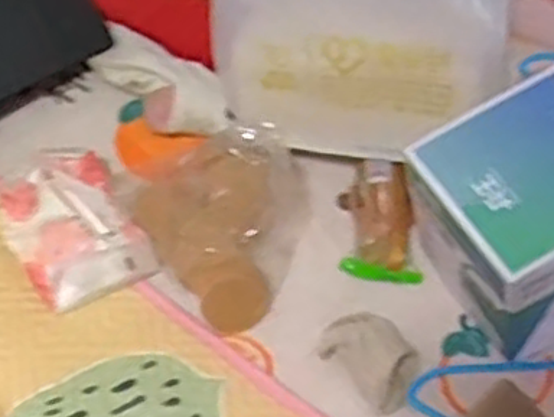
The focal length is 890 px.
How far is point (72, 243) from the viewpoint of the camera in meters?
0.668

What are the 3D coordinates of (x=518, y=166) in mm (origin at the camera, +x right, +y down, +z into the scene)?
(158, -27, 585)

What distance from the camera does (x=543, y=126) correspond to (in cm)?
59.8

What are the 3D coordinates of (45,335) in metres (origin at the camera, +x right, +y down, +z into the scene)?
(-0.178, 0.097, 0.680)

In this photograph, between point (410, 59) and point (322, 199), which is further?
point (322, 199)

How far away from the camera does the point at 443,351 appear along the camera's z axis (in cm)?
67.8

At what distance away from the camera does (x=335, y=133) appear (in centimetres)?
72.4

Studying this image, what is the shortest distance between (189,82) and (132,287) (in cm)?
19.5

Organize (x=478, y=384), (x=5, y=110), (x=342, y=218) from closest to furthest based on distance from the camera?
(x=478, y=384) < (x=342, y=218) < (x=5, y=110)

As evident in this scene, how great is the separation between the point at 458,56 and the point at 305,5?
0.395ft

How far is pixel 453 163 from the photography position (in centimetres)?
58.9

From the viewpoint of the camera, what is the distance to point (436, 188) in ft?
1.945

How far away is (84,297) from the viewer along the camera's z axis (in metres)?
0.688

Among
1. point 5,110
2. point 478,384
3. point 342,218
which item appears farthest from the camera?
point 5,110

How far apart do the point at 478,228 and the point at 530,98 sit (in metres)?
0.103

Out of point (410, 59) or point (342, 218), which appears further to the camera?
point (342, 218)

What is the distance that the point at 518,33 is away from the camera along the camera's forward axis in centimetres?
79.1

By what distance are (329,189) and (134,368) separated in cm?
22.9

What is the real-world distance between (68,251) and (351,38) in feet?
0.873

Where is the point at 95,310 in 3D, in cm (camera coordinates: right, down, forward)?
(-14.1, 8.0, 69.2)

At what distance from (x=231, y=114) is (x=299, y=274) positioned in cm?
14.9

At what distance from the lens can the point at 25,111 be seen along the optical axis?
82.2 cm

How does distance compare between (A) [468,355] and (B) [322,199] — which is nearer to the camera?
(A) [468,355]
